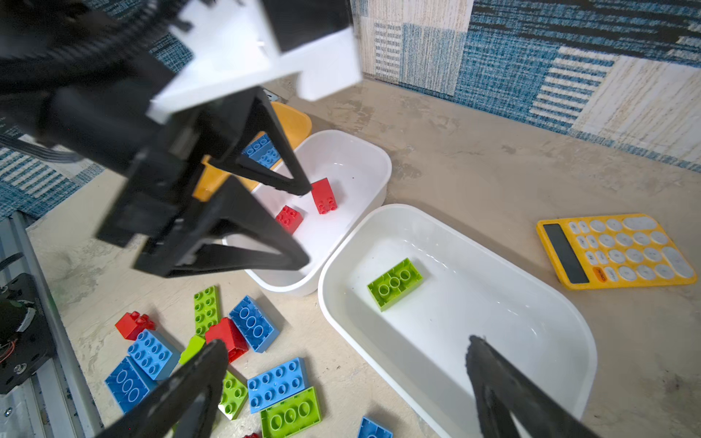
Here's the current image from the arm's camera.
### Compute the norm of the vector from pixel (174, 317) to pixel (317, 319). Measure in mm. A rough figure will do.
219 millimeters or so.

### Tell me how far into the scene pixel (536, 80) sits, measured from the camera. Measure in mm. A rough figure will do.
It's about 412 millimeters away.

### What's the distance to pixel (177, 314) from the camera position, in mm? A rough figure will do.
Roughly 364 millimeters from the viewpoint.

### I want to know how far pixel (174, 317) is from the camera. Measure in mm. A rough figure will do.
About 363 millimeters from the camera.

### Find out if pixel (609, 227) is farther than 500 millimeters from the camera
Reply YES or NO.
NO

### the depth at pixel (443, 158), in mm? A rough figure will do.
Roughly 426 millimeters from the viewpoint.

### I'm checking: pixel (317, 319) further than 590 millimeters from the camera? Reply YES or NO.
NO

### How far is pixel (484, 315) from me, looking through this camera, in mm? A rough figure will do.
It's 291 millimeters away.

